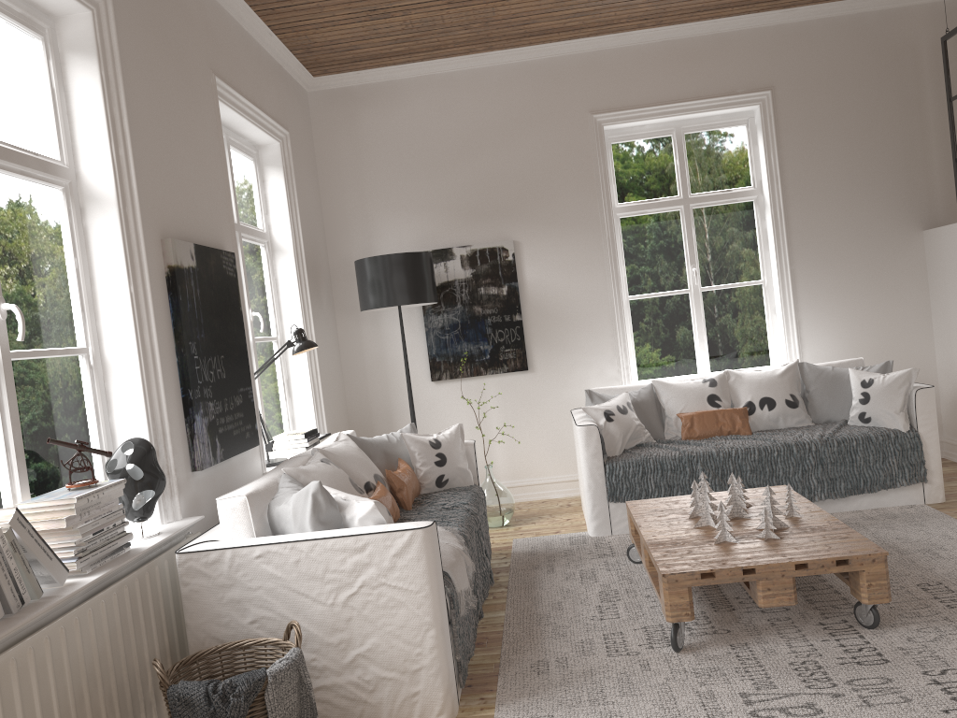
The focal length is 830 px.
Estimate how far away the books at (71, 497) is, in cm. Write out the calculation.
Edge pixels: (17, 507), (123, 491)
Physical size ~ 32.6 cm
Apparent size = sqrt((123 - 17)**2 + (507 - 491)**2) = 107 px
Depth = focal length * physical size / apparent size = 830 * 32.6 / 107 = 252.9 cm
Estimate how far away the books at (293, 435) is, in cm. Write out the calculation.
Edge pixels: (273, 439), (319, 433)
Physical size ~ 26.2 cm
Apparent size = sqrt((319 - 273)**2 + (439 - 433)**2) = 46 px
Depth = focal length * physical size / apparent size = 830 * 26.2 / 46 = 472.7 cm
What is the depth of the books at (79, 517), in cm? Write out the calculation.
Edge pixels: (31, 524), (123, 509)
Physical size ~ 28.0 cm
Apparent size = sqrt((123 - 31)**2 + (524 - 509)**2) = 93 px
Depth = focal length * physical size / apparent size = 830 * 28.0 / 93 = 249.9 cm
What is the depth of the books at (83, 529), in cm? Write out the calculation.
Edge pixels: (43, 538), (124, 518)
Physical size ~ 25.3 cm
Apparent size = sqrt((124 - 43)**2 + (538 - 518)**2) = 83 px
Depth = focal length * physical size / apparent size = 830 * 25.3 / 83 = 253.0 cm
